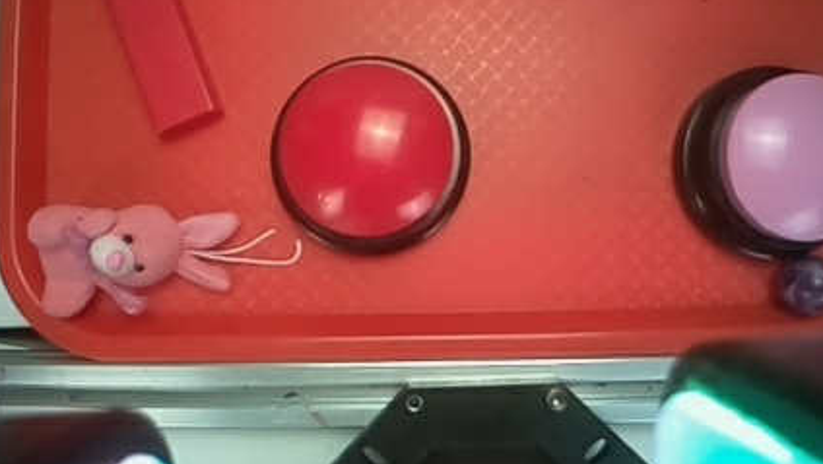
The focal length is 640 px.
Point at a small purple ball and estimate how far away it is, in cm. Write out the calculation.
Position in the image: (808, 288)
Endpoints: (802, 261), (817, 315)
Size in the image = √((817 − 802)² + (315 − 261)²) = 56 px
Actual size ≈ 2.5 cm
Distance = focal length × actual size / size in the image = 640 × 2.5 / 56 = 28.6 cm
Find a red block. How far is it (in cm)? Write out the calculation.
Position in the image: (154, 33)
Endpoints: (123, 46), (189, 21)
Size in the image = √((189 − 123)² + (46 − 21)²) = 71 px
Actual size ≈ 3.2 cm
Distance = focal length × actual size / size in the image = 640 × 3.2 / 71 = 28.8 cm
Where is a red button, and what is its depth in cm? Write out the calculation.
Position in the image: (369, 154)
Endpoints: (368, 57), (368, 253)
Size in the image = 253 − 57 = 196 px
Actual size ≈ 8.2 cm
Distance = focal length × actual size / size in the image = 640 × 8.2 / 196 = 26.8 cm
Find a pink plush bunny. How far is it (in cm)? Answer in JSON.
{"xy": [119, 253], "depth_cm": 26.7}
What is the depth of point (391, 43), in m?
0.292
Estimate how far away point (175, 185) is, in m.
0.288
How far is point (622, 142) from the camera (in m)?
0.294
